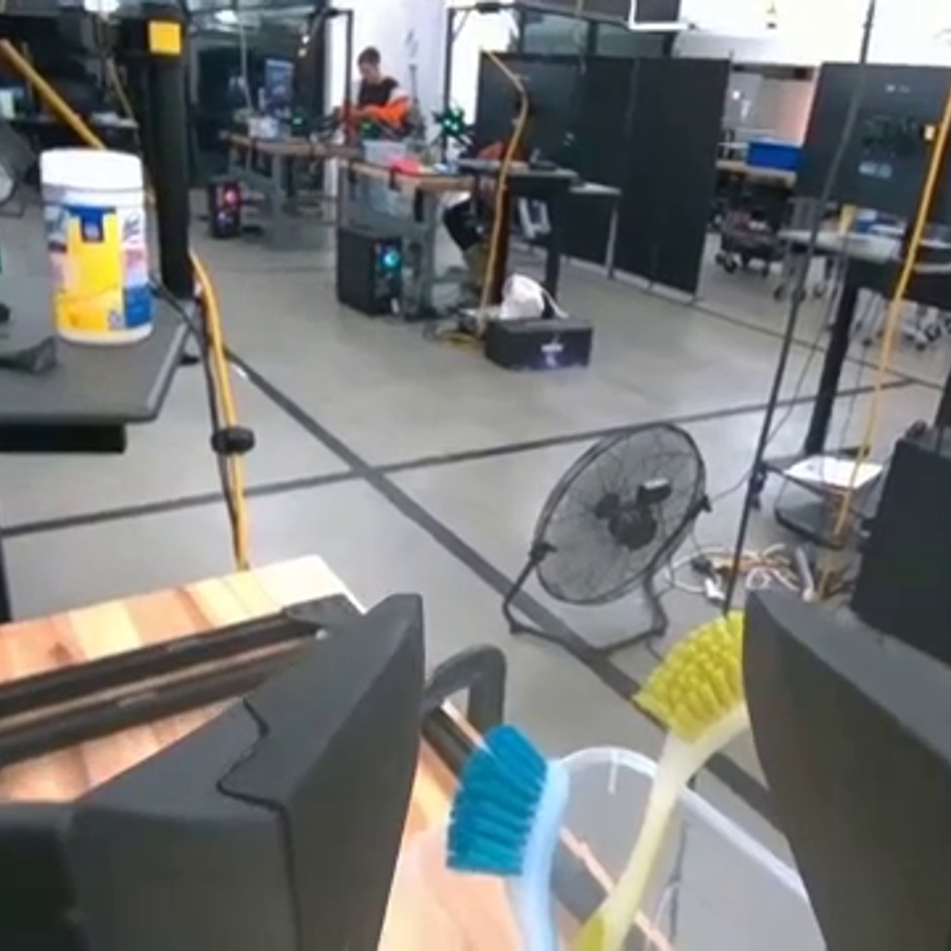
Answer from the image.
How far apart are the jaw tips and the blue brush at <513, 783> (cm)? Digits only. 30.3
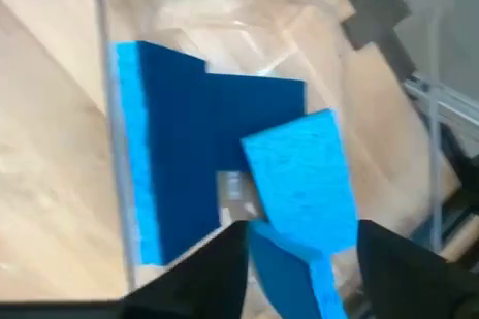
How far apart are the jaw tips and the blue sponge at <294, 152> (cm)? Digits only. 10.4
